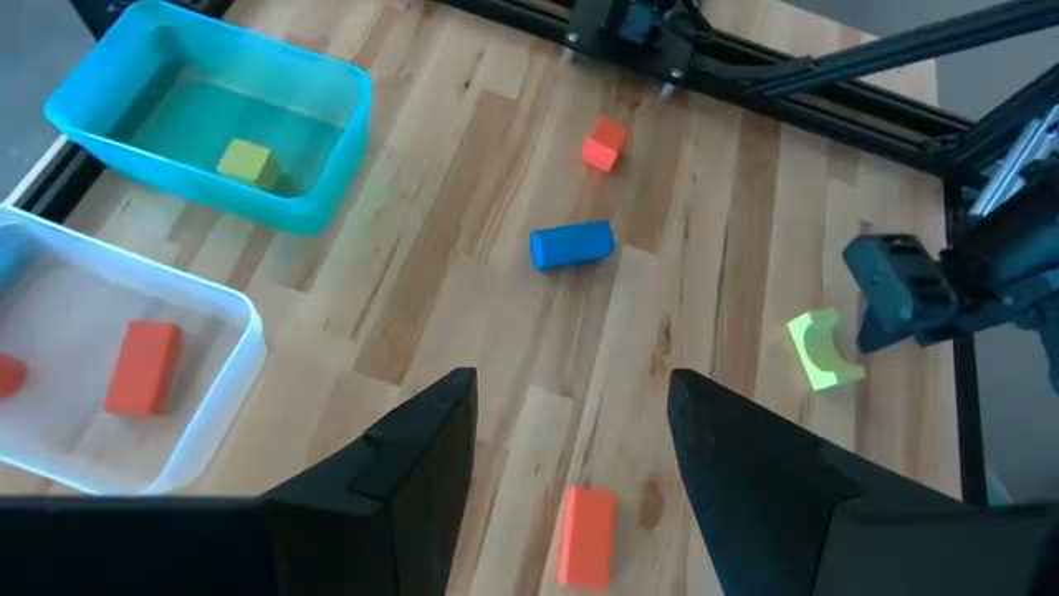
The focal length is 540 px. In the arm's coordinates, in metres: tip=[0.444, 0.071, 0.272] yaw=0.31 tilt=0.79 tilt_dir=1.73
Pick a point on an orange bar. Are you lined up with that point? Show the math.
Orange bar: at (583, 533)
Going straight down, the gripper lands at: (487, 503)
Gap right in the image ≈ 0.063 m
Gap up in the image ≈ -0.020 m
Image right, in the arm's axes = (cos(yaw), sin(yaw)) = (cos(0.31), sin(0.31)) = (0.952, 0.305)
Image up, in the arm's axes = (-sin(yaw), cos(yaw)) = (-0.305, 0.952)
Move = gap right * image right + gap up * image up = 0.063 * (0.952, 0.305) + (-0.020) * (-0.305, 0.952) = (0.066, 0.000) m
Goal = tip + move = (0.444, 0.071) + (0.066, 0.000) = (0.510, 0.071) m
Length of the move = sqrt(0.066^2 + 0.000^2) = 0.066 m
Lined up (within 0.02 m)? 0.066 >= 0.02, so no
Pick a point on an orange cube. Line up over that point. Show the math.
Orange cube: at (604, 144)
Going straight down, the gripper lands at: (487, 503)
Gap right in the image ≈ 0.088 m
Gap up in the image ≈ 0.287 m
Image right, in the arm's axes = (cos(yaw), sin(yaw)) = (cos(0.31), sin(0.31)) = (0.952, 0.305)
Image up, in the arm's axes = (-sin(yaw), cos(yaw)) = (-0.305, 0.952)
Move = gap right * image right + gap up * image up = 0.088 * (0.952, 0.305) + 0.287 * (-0.305, 0.952) = (-0.004, 0.300) m
Goal = tip + move = (0.444, 0.071) + (-0.004, 0.300) = (0.440, 0.371) m
Length of the move = sqrt((-0.004)^2 + 0.300^2) = 0.300 m
Lined up already (within 0.02 m)? 0.300 >= 0.02, so no
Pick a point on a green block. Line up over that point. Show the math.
Green block: at (245, 161)
Going straight down, the gripper lands at: (487, 503)
Gap right in the image ≈ -0.190 m
Gap up in the image ≈ 0.230 m
Image right, in the arm's axes = (cos(yaw), sin(yaw)) = (cos(0.31), sin(0.31)) = (0.952, 0.305)
Image up, in the arm's axes = (-sin(yaw), cos(yaw)) = (-0.305, 0.952)
Move = gap right * image right + gap up * image up = -0.190 * (0.952, 0.305) + 0.230 * (-0.305, 0.952) = (-0.251, 0.161) m
Goal = tip + move = (0.444, 0.071) + (-0.251, 0.161) = (0.193, 0.232) m
Length of the move = sqrt((-0.251)^2 + 0.161^2) = 0.298 m
Lined up already (within 0.02 m)? 0.298 >= 0.02, so no
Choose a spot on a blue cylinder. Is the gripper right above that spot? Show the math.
Blue cylinder: at (570, 245)
Going straight down, the gripper lands at: (487, 503)
Gap right in the image ≈ 0.056 m
Gap up in the image ≈ 0.187 m
Image right, in the arm's axes = (cos(yaw), sin(yaw)) = (cos(0.31), sin(0.31)) = (0.952, 0.305)
Image up, in the arm's axes = (-sin(yaw), cos(yaw)) = (-0.305, 0.952)
Move = gap right * image right + gap up * image up = 0.056 * (0.952, 0.305) + 0.187 * (-0.305, 0.952) = (-0.004, 0.195) m
Goal = tip + move = (0.444, 0.071) + (-0.004, 0.195) = (0.440, 0.266) m
Length of the move = sqrt((-0.004)^2 + 0.195^2) = 0.195 m
Lined up (within 0.02 m)? 0.195 >= 0.02, so no
